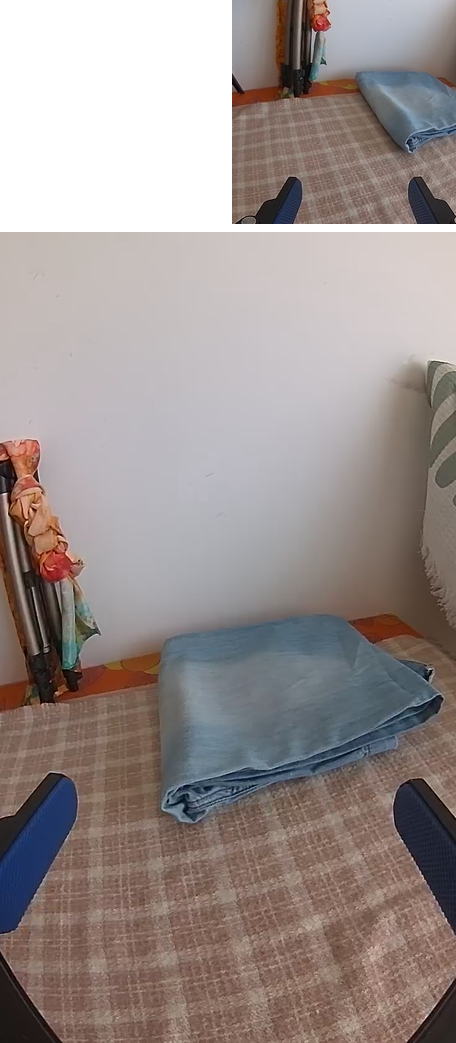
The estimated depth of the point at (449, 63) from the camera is 61.2 centimetres.
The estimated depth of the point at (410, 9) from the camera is 46.0 centimetres.
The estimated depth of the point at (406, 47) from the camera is 52.5 centimetres.
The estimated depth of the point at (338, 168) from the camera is 28.3 centimetres.
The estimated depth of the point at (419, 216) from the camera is 8.6 centimetres.
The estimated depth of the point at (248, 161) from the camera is 27.6 centimetres.
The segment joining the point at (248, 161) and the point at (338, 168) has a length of 13.4 centimetres.
